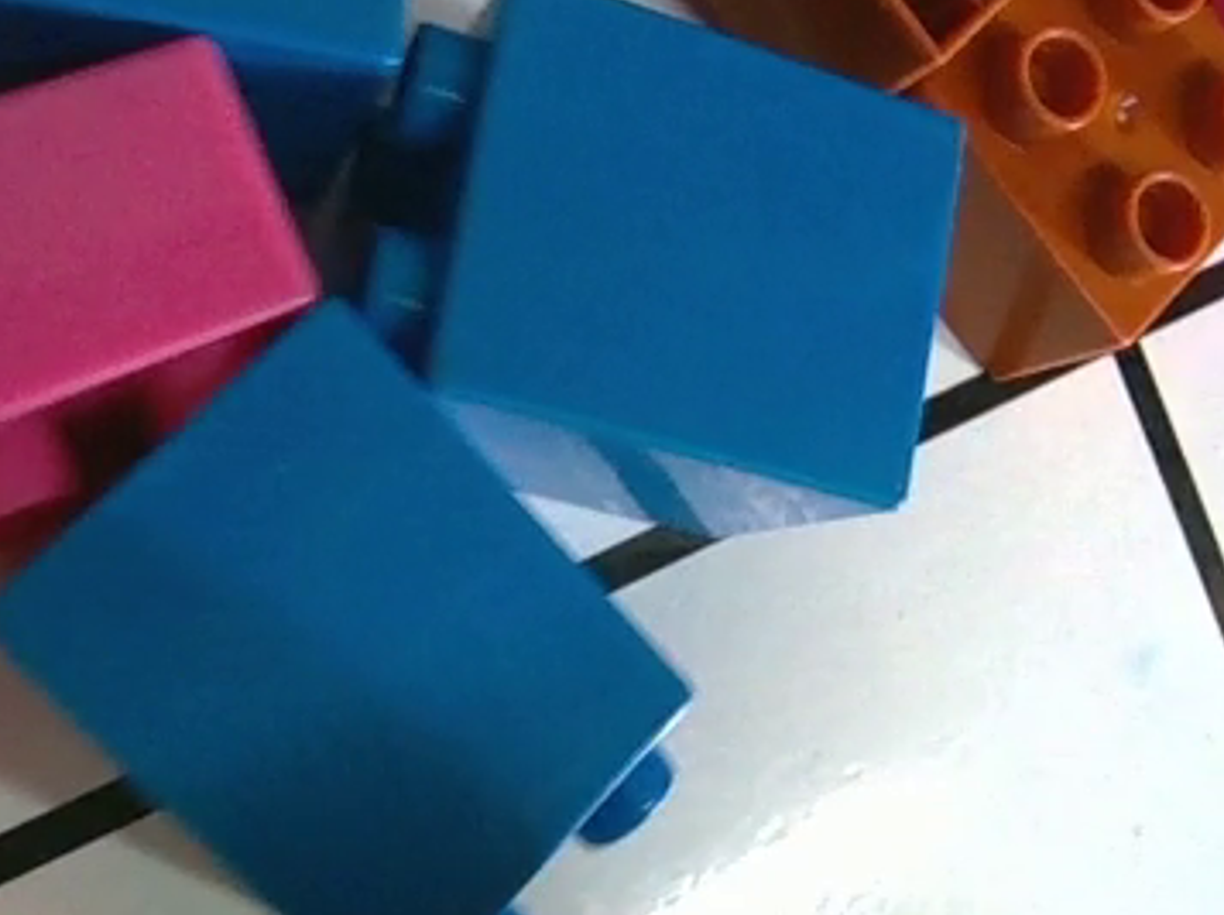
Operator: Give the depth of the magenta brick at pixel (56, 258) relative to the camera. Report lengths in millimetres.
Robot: 85 millimetres
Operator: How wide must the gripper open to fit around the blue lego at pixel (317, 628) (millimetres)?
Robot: 37 millimetres
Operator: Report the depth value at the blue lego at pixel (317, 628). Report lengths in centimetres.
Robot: 8.9 centimetres
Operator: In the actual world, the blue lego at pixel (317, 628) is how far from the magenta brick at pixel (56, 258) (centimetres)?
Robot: 2.9 centimetres
